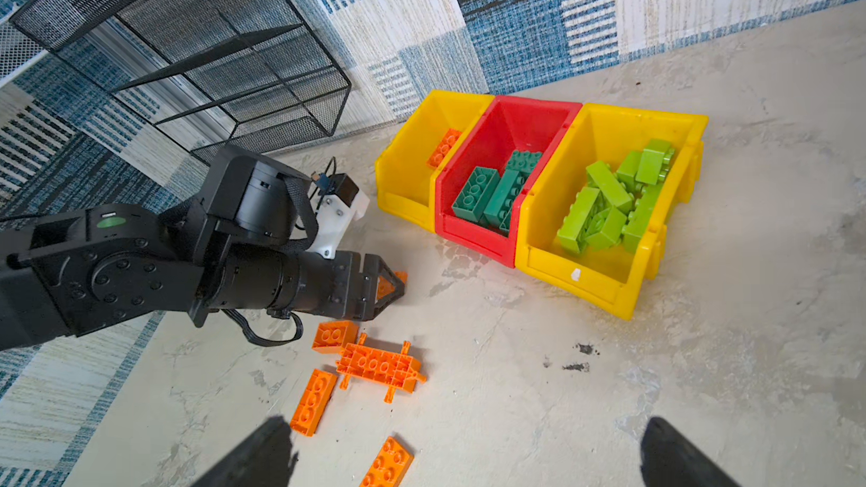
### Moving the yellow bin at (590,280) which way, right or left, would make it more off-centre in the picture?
right

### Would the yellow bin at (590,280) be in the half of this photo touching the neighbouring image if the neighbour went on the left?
no

